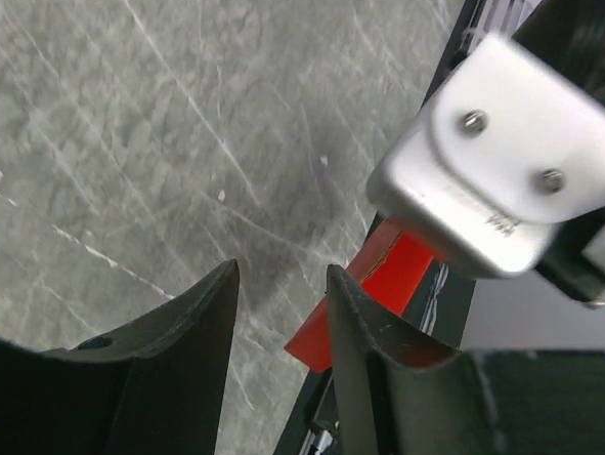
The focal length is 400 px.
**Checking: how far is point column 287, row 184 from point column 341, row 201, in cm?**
Around 5.7 cm, point to point.

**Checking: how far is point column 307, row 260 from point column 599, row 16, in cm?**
Around 25.0 cm, point to point.

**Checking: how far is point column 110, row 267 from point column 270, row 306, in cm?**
Around 12.1 cm, point to point.

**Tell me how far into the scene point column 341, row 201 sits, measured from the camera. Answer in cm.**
Around 36.9 cm.

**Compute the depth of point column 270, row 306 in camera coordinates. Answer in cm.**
Point column 270, row 306 sits about 31.6 cm away.

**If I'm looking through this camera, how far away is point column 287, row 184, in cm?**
Approximately 34.3 cm.

